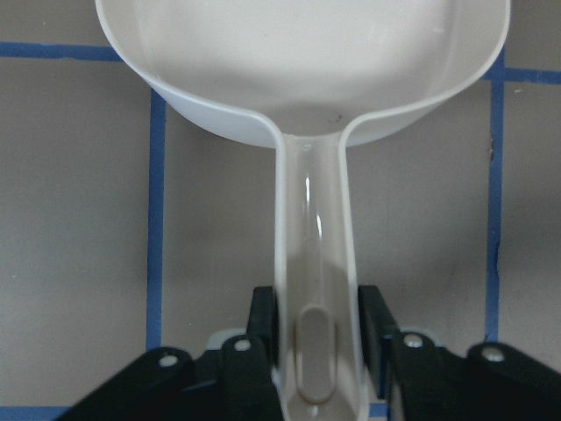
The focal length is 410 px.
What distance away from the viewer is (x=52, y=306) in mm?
269

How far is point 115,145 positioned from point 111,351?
13.7 cm

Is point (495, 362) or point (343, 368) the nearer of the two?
point (495, 362)

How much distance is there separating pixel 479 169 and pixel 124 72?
0.834 feet

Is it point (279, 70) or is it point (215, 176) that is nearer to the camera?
point (279, 70)

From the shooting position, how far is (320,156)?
0.568ft

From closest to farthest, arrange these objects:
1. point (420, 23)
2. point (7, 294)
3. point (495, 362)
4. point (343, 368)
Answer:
point (495, 362), point (343, 368), point (420, 23), point (7, 294)

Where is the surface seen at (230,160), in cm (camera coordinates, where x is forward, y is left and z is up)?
(27.8, 3.8, 3.4)

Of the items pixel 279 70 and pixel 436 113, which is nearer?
pixel 279 70

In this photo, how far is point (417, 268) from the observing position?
0.950ft

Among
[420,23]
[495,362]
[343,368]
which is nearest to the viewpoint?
[495,362]

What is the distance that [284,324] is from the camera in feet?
0.47

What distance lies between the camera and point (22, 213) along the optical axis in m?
0.27

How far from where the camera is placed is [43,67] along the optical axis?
0.27m

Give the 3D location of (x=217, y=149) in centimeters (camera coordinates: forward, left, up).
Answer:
(27.8, 4.7, 4.1)

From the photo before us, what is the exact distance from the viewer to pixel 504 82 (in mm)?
294

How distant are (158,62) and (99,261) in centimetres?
13.7

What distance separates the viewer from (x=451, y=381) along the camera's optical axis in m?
0.11

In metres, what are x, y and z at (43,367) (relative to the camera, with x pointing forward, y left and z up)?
(0.269, 0.161, -0.104)

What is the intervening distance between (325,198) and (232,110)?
0.167 feet

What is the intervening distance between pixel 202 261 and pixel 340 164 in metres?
0.15

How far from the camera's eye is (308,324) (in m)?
0.15

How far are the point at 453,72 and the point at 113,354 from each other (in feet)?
0.89
